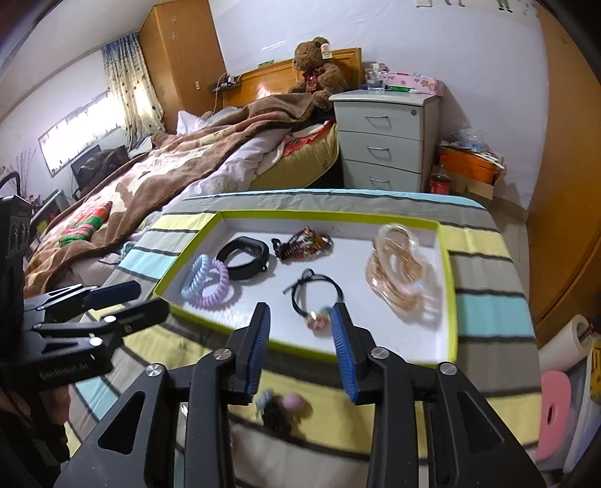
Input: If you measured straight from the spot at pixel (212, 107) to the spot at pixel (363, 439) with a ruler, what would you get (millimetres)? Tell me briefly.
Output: Approximately 2377 millimetres.
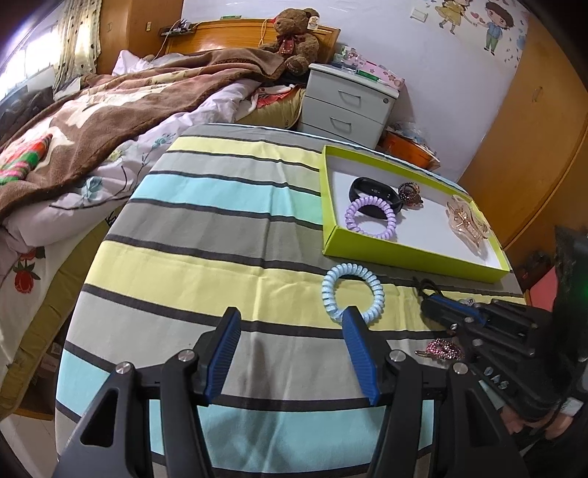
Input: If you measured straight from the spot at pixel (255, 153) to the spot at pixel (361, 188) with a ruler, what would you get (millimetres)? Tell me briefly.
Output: Approximately 140 millimetres.
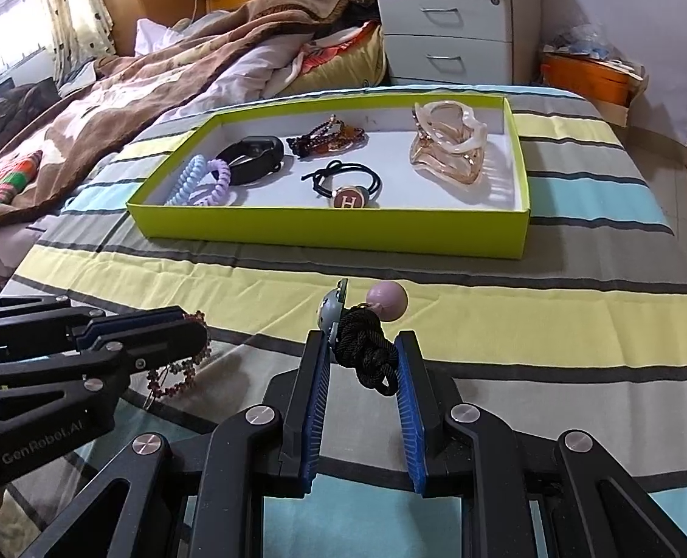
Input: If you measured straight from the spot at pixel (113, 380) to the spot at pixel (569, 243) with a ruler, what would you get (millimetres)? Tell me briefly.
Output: Approximately 227 millimetres.
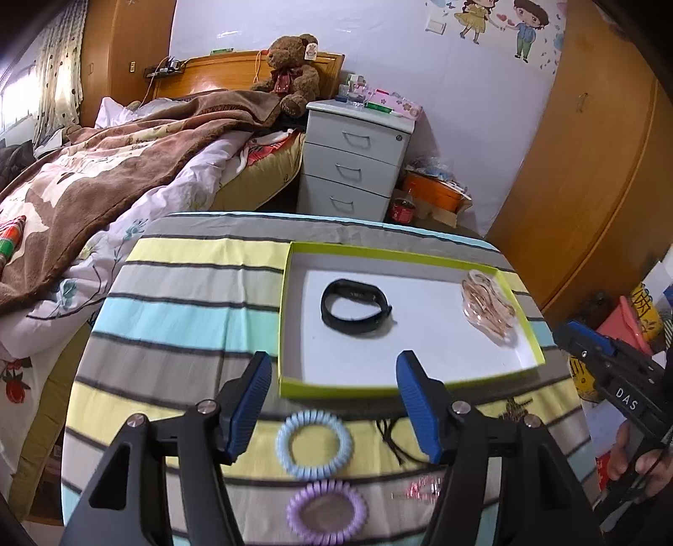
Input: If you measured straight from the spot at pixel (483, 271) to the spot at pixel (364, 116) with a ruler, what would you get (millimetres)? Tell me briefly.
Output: Approximately 746 millimetres.
